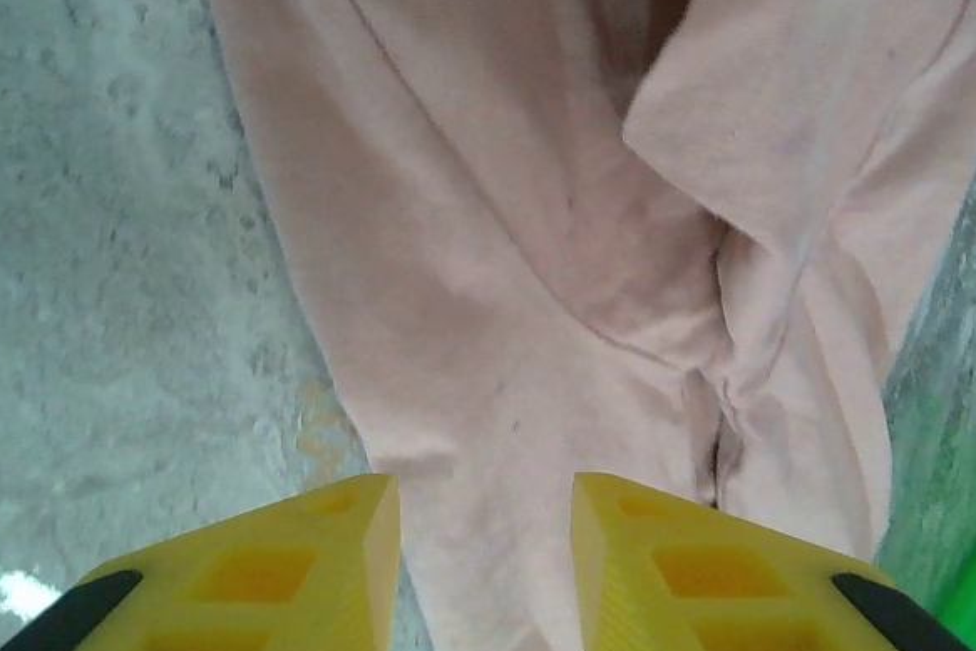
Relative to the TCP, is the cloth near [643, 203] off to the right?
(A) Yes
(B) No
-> A
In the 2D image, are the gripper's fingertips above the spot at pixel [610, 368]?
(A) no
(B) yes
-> A
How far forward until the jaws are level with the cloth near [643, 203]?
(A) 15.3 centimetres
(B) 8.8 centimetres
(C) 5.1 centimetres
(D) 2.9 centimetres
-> B
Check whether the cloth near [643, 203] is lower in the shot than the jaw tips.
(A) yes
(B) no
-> B
